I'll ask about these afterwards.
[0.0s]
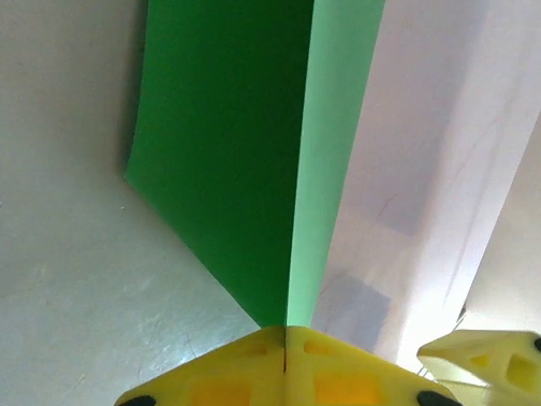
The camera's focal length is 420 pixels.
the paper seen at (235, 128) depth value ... 7.5cm
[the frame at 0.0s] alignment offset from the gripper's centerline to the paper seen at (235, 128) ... 0.9cm to the left, 4.9cm up
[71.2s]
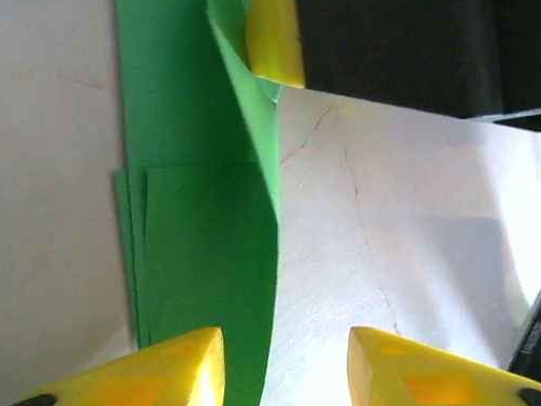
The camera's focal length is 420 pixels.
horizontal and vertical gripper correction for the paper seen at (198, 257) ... 2.4cm to the left, 0.5cm up
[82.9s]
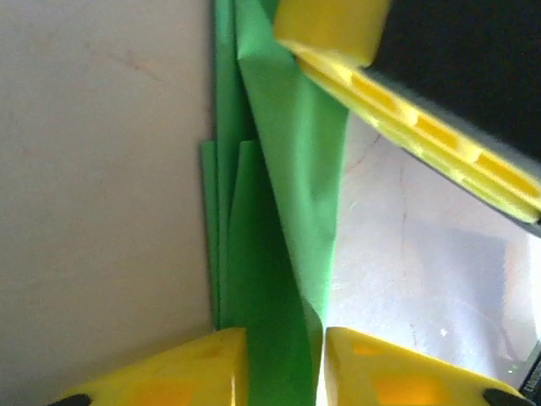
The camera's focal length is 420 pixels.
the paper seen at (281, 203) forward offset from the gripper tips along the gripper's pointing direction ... 1.4cm
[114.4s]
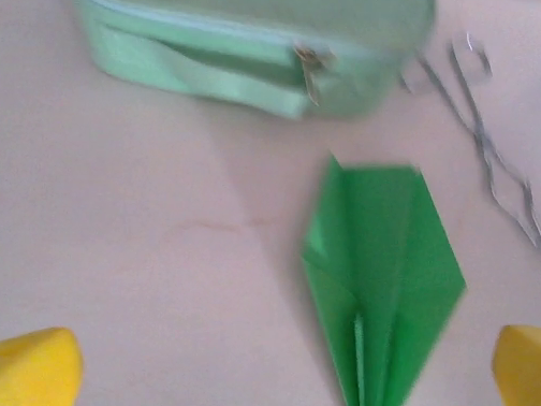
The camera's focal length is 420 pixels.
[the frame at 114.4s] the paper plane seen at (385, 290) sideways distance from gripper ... 6.8cm to the right
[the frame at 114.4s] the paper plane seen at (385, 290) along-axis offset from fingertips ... 15.5cm
